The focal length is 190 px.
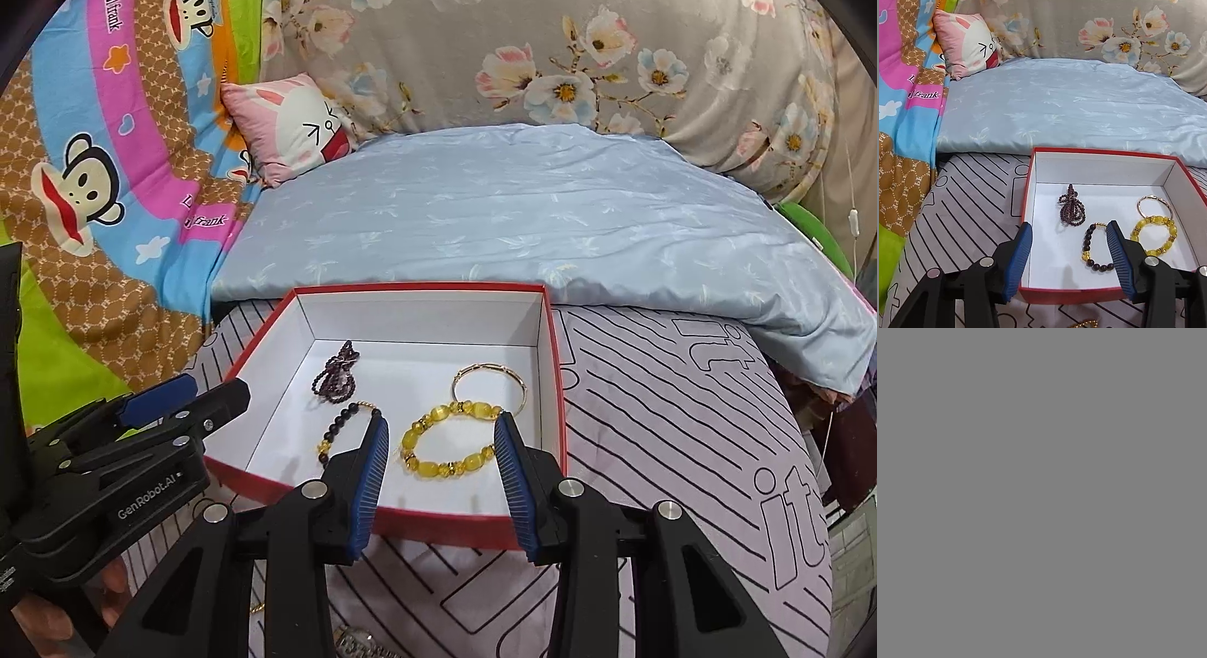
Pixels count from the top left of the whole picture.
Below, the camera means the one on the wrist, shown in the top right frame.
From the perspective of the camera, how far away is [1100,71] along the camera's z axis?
839 millimetres

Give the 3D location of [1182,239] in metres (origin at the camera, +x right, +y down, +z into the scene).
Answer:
(0.195, 0.106, 0.199)

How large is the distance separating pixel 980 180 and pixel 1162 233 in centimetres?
28.4

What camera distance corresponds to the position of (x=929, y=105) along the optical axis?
375 millimetres

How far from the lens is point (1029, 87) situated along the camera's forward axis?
557mm

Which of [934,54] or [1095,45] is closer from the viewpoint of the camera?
[934,54]

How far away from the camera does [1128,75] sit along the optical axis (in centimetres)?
82.2

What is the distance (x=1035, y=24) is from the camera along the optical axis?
0.795 metres

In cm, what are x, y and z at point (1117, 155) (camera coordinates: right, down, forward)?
(10.5, -1.3, 25.6)

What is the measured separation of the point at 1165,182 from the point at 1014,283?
308 millimetres

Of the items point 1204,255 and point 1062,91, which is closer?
point 1204,255

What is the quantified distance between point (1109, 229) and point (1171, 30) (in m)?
1.159

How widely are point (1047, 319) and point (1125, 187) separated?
229mm

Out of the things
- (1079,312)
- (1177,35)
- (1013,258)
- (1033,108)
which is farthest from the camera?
(1177,35)

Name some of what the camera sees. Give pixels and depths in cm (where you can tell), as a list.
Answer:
- pink pillow (970, 46): 65.4 cm
- dark bead bracelet (1093, 250)
- thin gold bangle (1155, 205)
- yellow bead bracelet (1155, 236)
- red box (1068, 296): 12.2 cm
- folded light blue quilt (1084, 108): 44.5 cm

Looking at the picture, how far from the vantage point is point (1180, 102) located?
65.7cm

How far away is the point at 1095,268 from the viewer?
18.0 centimetres

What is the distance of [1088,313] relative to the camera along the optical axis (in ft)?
0.466
